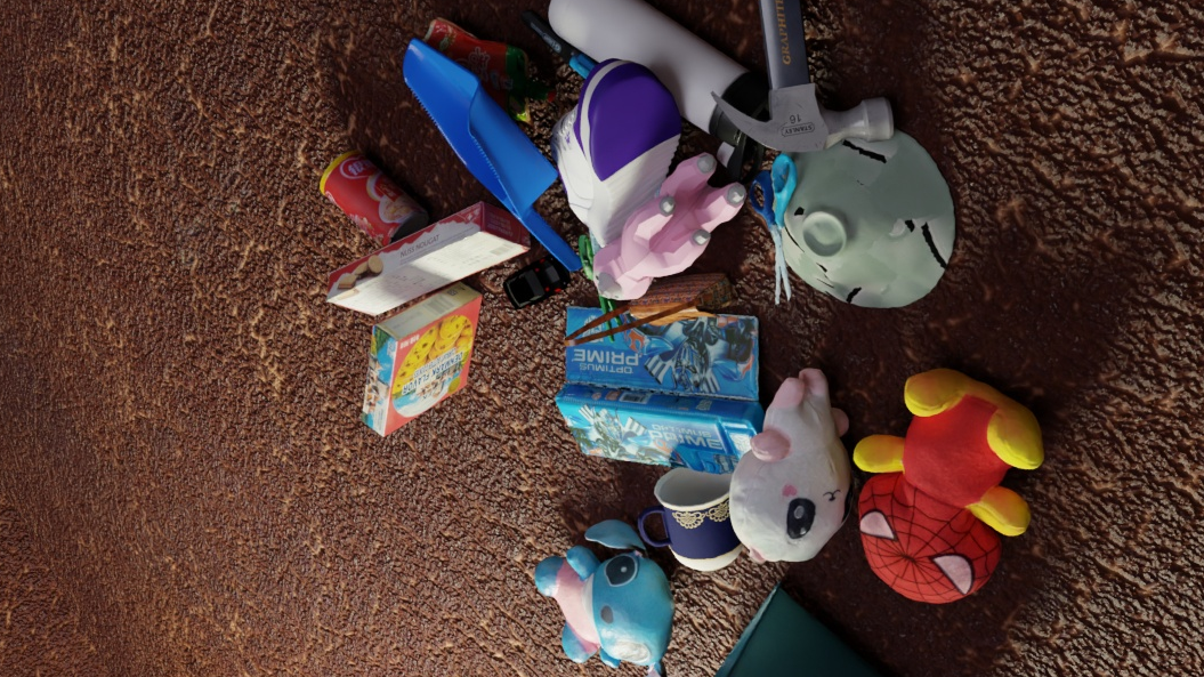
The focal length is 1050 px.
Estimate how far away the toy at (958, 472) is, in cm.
89.6
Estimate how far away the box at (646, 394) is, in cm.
107.8
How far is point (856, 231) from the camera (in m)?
0.848
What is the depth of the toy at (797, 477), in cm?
96.2
